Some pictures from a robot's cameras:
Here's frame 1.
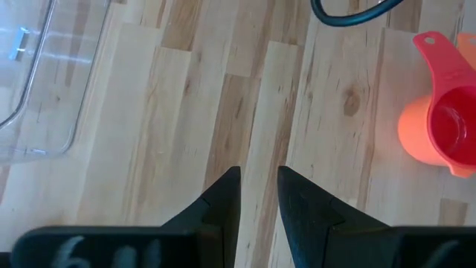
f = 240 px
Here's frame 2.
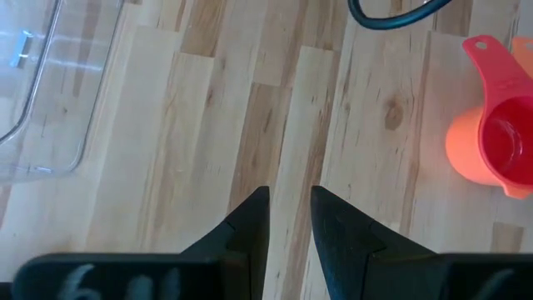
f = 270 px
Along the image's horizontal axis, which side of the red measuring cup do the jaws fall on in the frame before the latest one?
left

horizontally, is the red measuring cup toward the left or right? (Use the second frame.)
right

